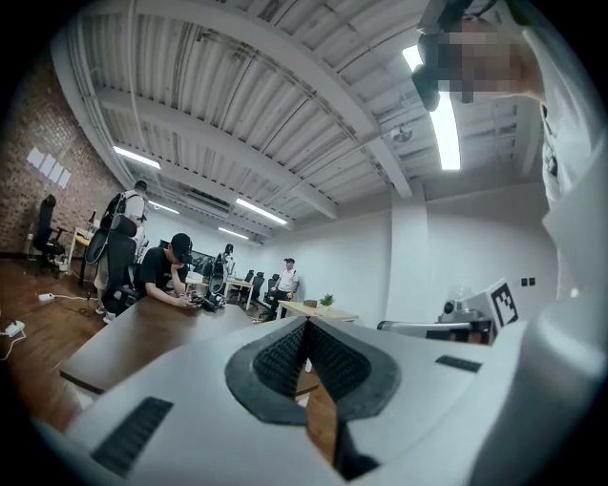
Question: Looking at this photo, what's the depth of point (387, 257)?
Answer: Approximately 2.139 meters.

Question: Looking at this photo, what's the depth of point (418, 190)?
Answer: Approximately 1.803 meters.

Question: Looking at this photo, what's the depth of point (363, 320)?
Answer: Approximately 2.120 meters.

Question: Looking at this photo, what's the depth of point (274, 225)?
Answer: Approximately 5.199 meters.

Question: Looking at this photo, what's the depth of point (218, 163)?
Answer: Approximately 2.499 meters.

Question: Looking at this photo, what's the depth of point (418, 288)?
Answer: Approximately 1.496 meters.

